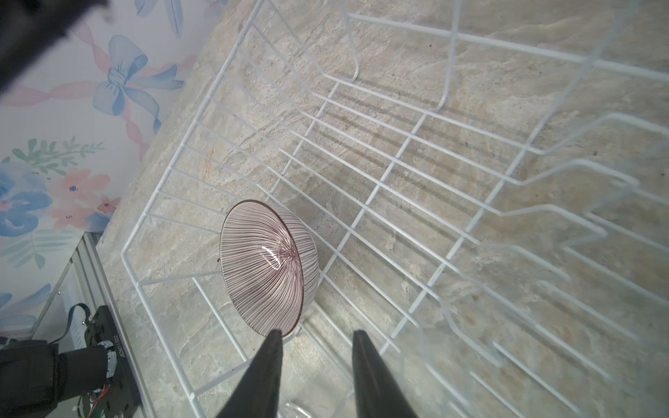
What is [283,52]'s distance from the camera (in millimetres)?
362

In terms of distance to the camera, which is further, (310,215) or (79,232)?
(79,232)

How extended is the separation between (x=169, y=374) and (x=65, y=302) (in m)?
0.391

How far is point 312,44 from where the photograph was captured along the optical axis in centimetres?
33.7

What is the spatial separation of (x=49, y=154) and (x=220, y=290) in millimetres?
444

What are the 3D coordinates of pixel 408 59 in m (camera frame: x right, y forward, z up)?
(0.104, 0.263, 0.158)

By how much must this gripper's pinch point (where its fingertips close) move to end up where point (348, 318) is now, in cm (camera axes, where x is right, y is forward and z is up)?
(3.3, 14.1, -5.3)

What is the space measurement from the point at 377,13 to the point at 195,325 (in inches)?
18.06

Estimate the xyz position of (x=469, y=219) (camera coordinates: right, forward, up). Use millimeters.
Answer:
(135, 206, -9)

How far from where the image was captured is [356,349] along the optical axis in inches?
3.28

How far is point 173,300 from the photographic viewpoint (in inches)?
14.28

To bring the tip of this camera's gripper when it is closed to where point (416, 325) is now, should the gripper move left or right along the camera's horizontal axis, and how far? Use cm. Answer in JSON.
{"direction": "right", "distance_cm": 8.4}

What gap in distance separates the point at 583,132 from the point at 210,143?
451 millimetres

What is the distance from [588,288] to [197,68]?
24.27 inches

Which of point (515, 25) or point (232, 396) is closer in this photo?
point (232, 396)

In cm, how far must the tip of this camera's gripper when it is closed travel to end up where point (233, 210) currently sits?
14.9

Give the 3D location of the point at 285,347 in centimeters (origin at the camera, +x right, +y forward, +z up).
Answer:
(-3.5, 26.1, -14.5)

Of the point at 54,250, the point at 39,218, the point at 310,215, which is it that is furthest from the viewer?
the point at 54,250

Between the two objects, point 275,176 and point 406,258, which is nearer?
point 406,258

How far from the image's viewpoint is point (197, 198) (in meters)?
0.388

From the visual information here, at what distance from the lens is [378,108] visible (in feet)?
0.880

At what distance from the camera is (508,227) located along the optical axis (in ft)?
0.631

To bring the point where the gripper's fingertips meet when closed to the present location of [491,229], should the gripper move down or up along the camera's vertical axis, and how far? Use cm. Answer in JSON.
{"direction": "up", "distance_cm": 3.4}

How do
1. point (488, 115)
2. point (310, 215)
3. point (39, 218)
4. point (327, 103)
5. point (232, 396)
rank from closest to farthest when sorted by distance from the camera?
point (232, 396), point (488, 115), point (310, 215), point (327, 103), point (39, 218)

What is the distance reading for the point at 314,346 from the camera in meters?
0.247

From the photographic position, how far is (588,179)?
17.6cm

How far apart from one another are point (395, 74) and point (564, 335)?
264mm
